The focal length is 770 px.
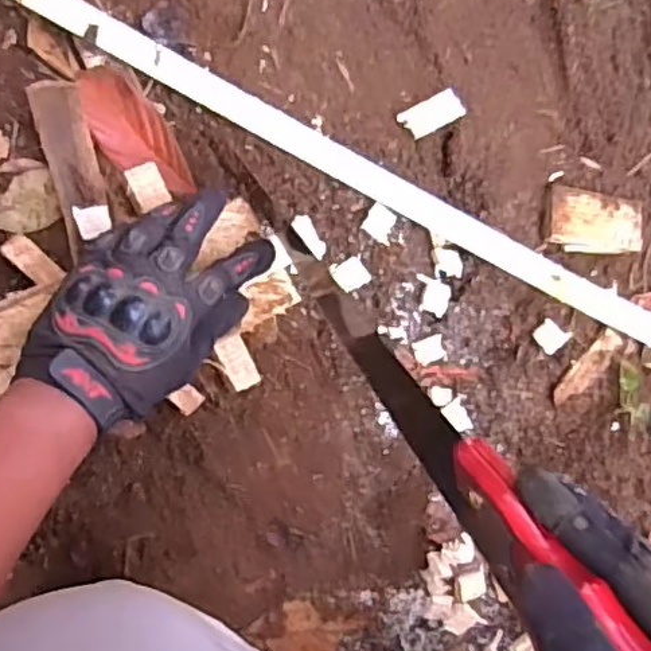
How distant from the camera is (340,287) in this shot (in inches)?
25.38

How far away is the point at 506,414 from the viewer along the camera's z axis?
667 mm

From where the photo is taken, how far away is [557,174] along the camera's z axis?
0.696 m

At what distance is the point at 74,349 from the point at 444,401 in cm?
32.6

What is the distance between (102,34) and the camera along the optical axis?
0.611 m

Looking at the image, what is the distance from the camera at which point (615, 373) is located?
695 millimetres

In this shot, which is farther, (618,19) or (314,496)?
(618,19)

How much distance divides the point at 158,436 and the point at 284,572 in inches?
6.17

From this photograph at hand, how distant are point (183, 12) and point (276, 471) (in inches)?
15.37

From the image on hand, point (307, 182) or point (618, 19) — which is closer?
point (307, 182)

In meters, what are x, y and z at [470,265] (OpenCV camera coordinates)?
(0.127, -0.053, 0.684)

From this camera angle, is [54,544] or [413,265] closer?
[54,544]

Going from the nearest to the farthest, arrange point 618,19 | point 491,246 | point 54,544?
1. point 54,544
2. point 491,246
3. point 618,19

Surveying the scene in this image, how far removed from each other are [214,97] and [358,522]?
0.375 meters

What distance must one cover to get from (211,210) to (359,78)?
20.3cm

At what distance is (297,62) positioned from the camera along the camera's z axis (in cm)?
65.6

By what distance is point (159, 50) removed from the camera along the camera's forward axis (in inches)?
24.28

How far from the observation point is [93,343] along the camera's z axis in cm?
48.3

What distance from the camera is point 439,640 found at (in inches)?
25.76

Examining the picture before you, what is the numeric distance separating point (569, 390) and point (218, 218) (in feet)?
1.127

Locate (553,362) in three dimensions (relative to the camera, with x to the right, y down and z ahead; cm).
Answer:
(20.1, 3.3, 68.3)

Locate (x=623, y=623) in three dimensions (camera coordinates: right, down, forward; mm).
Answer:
(117, 117, 303)

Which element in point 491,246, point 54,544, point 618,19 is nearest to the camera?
point 54,544
